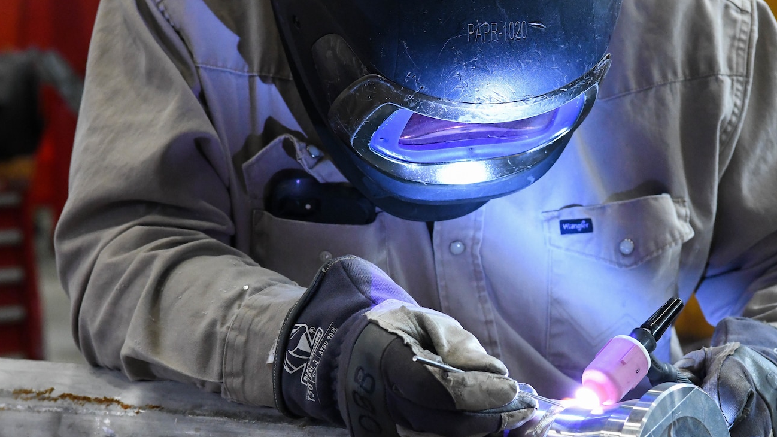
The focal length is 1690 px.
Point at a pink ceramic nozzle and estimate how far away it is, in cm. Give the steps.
Pixel: (616, 368)
Edges: (595, 393), (639, 342)
Apparent size = √((639 − 595)² + (393 − 342)²) = 67 px
Actual size ≈ 4.6 cm
Distance = focal length × actual size ÷ apparent size = 1690 × 4.6 ÷ 67 = 116.0 cm
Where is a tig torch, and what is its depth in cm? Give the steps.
Pixel: (631, 361)
Edges: (582, 403), (682, 309)
Apparent size = √((682 − 582)² + (403 − 309)²) = 137 px
Actual size ≈ 9.4 cm
Distance = focal length × actual size ÷ apparent size = 1690 × 9.4 ÷ 137 = 116.0 cm
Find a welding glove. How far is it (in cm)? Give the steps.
Pixel: (385, 374)
Edges: (287, 319), (503, 429)
Apparent size = √((503 − 287)² + (429 − 319)²) = 242 px
Actual size ≈ 15.7 cm
Distance = focal length × actual size ÷ apparent size = 1690 × 15.7 ÷ 242 = 109.6 cm
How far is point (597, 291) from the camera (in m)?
1.492
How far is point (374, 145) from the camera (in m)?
1.293
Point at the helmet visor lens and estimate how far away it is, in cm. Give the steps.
Pixel: (470, 137)
Edges: (367, 144), (573, 125)
Apparent size = √((573 − 367)² + (144 − 125)²) = 207 px
Actual size ≈ 15.8 cm
Distance = focal length × actual size ÷ apparent size = 1690 × 15.8 ÷ 207 = 129.0 cm
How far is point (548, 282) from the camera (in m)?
1.485
